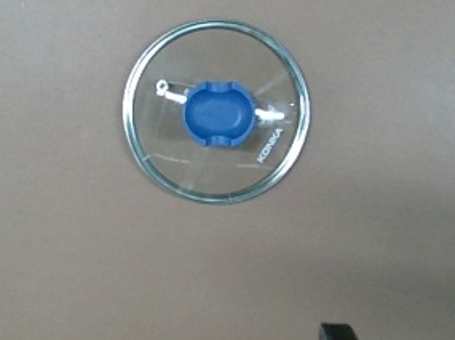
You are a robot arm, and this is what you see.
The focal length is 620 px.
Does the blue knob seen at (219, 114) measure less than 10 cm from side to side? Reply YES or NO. YES
